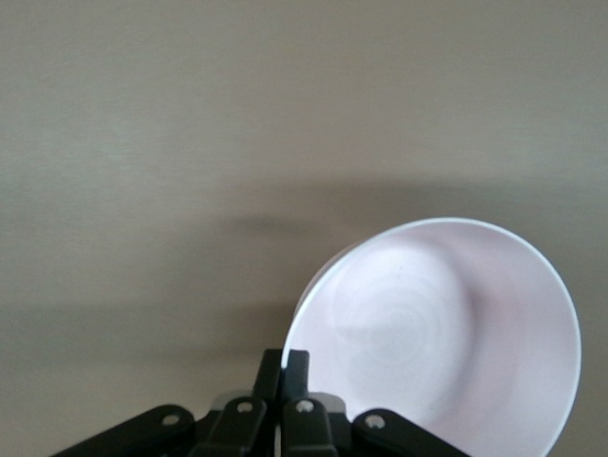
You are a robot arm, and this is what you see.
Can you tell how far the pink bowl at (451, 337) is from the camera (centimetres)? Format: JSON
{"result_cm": 19.5}

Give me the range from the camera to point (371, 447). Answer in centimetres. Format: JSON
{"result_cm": 10.4}

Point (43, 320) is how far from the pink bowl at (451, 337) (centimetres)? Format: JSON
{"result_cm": 22.3}

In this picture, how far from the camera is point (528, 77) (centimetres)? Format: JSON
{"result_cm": 25.4}

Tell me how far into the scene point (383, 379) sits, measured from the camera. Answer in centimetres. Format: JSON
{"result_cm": 19.7}

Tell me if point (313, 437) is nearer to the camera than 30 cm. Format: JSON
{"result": true}

